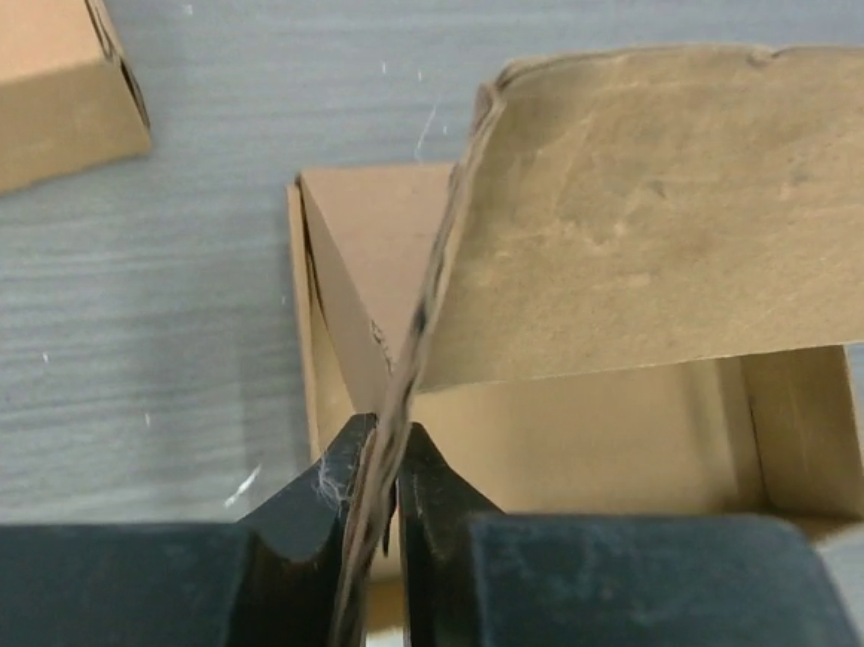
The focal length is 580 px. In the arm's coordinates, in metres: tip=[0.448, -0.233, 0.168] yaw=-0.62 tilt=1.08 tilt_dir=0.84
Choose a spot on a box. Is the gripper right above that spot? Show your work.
Box: pixel (26, 95)
Going straight down, the gripper lands at: (321, 447)
Offset right in the picture ≈ -0.133 m
Offset up in the picture ≈ 0.138 m
Picture right, in the arm's axes = (cos(yaw), sin(yaw)) = (cos(-0.62), sin(-0.62)) = (0.814, -0.581)
Picture up, in the arm's axes = (-sin(yaw), cos(yaw)) = (0.581, 0.814)
Move = offset right × picture right + offset up × picture up = -0.133 × (0.814, -0.581) + 0.138 × (0.581, 0.814) = (-0.028, 0.190) m
Target = tip + move = (0.448, -0.233) + (-0.028, 0.190) = (0.420, -0.043) m
Distance to move = √((-0.028)² + 0.190²) = 0.192 m
Lined up (within 0.02 m)? 0.192 ≥ 0.02, so no
